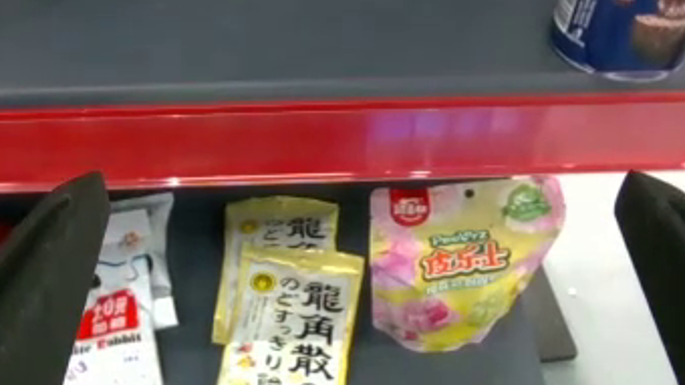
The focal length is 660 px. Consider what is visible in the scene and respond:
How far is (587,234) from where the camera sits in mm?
1517

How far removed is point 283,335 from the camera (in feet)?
2.250

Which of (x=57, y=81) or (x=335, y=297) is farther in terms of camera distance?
(x=335, y=297)

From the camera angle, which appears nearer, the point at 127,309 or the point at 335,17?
the point at 335,17

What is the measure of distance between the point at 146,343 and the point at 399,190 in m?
0.304

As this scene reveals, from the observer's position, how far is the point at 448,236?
60.5 centimetres

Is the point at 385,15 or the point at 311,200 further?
the point at 311,200

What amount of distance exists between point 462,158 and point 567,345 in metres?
1.102

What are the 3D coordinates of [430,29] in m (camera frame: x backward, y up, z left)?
(-0.354, 0.085, -0.045)

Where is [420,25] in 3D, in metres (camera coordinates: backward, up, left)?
(-0.357, 0.088, -0.040)

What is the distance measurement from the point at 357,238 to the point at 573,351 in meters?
0.741

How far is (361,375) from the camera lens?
0.690 m

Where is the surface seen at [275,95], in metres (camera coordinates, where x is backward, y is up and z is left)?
(-0.317, 0.045, 0.032)

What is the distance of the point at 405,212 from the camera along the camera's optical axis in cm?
59.0

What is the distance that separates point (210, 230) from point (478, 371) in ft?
1.136

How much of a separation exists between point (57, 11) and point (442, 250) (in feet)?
1.267

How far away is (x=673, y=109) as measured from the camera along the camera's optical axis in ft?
1.100

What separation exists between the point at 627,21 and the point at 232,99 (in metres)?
0.184

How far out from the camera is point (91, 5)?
0.368 m

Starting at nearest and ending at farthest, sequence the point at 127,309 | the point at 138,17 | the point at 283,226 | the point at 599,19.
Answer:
the point at 599,19 < the point at 138,17 < the point at 127,309 < the point at 283,226

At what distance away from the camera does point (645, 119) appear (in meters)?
0.336

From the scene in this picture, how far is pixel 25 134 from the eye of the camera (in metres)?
0.309

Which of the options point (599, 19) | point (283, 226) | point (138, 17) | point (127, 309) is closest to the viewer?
point (599, 19)
